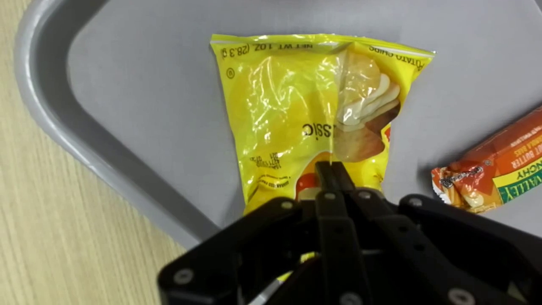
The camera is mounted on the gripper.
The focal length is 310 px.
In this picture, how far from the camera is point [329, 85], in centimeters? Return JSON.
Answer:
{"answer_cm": 17.5}
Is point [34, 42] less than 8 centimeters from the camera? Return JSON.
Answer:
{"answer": false}
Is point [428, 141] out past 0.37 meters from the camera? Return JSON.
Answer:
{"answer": false}
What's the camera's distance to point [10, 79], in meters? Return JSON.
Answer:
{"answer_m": 0.190}
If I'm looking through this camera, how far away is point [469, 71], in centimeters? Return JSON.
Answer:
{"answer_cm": 21.6}
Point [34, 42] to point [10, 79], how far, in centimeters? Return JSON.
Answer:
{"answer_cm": 3.8}
